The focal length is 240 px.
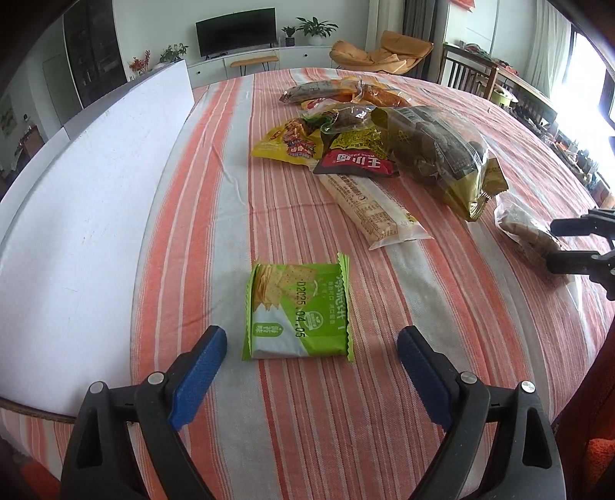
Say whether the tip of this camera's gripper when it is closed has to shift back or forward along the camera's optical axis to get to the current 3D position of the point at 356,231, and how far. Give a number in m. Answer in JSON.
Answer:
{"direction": "forward", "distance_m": 0.023}

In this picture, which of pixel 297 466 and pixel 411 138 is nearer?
pixel 297 466

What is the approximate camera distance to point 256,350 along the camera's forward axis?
0.11 metres

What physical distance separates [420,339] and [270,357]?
7.0 cm

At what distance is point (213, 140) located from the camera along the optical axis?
0.756 ft

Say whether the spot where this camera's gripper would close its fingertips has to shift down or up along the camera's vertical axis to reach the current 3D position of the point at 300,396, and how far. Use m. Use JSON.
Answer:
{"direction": "down", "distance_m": 0.027}

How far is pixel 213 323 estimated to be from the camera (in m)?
0.12

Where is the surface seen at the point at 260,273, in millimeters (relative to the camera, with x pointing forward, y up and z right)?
(125, -5, -27)

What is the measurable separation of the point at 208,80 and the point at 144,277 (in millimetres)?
2748

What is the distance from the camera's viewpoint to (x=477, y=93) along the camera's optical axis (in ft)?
3.99

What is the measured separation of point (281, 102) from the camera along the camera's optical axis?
29.1 centimetres

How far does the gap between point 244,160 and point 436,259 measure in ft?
0.60

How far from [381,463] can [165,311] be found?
14.4 cm

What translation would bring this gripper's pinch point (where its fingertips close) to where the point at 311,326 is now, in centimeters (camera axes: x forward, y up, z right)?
(-2.1, 0.6, 0.1)

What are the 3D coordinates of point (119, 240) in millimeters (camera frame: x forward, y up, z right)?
(115, 16, -123)

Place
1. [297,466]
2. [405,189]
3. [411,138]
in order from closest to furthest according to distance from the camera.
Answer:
[297,466] → [411,138] → [405,189]

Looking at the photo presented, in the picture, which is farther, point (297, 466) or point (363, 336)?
point (363, 336)

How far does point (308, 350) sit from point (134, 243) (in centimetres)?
14.1

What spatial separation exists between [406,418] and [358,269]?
0.09 metres

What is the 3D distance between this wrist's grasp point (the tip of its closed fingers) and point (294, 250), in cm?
4.7

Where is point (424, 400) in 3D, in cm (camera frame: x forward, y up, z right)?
(7.4, -5.2, 4.4)

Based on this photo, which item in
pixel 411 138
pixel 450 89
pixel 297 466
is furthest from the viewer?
pixel 450 89

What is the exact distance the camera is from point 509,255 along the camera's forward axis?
0.14m

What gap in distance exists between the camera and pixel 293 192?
0.572ft

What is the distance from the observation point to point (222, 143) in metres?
0.22

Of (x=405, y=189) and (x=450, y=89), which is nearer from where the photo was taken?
(x=405, y=189)

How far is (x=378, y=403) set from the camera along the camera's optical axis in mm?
97
